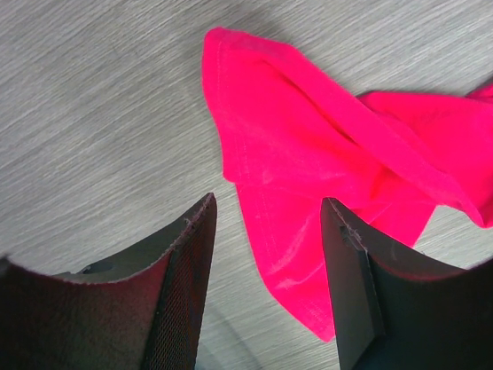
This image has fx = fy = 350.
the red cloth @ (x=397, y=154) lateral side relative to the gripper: Right.
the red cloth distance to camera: 23.0 cm.
